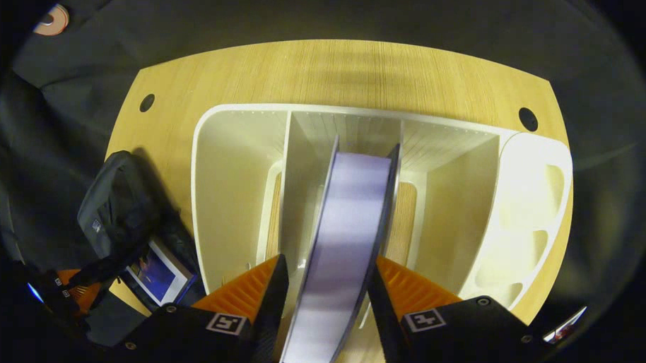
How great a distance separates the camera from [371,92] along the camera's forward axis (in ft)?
1.13

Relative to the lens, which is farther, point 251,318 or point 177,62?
point 177,62

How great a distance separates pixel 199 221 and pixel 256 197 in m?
0.12

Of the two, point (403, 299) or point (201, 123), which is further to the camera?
point (201, 123)

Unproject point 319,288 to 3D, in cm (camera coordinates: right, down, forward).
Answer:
(-0.1, 6.2, 10.5)

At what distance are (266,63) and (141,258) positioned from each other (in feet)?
1.67

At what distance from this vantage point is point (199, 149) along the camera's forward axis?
174 millimetres

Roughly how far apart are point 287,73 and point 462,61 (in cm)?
34.9

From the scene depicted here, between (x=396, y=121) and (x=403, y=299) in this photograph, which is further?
(x=396, y=121)

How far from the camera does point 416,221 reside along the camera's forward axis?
0.29 meters

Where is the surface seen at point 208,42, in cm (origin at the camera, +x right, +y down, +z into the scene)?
(-24.0, -32.8, 34.4)

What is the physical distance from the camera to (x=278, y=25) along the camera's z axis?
302 mm

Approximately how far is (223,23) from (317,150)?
1.073 feet

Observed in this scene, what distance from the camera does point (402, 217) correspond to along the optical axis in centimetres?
29.5

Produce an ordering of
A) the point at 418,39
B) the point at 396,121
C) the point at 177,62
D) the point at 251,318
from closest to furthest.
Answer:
the point at 251,318, the point at 396,121, the point at 418,39, the point at 177,62

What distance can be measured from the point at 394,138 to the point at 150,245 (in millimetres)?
436

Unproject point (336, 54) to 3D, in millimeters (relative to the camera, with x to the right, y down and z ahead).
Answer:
(25, -265, 359)

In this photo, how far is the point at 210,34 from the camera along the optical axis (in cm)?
31.1

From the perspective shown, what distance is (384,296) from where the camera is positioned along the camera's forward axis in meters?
0.10

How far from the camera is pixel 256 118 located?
17.0 centimetres

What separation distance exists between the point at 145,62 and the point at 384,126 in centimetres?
65.0

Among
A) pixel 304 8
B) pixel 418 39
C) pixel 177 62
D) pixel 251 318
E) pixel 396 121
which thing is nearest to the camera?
pixel 251 318

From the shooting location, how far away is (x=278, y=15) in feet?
0.88
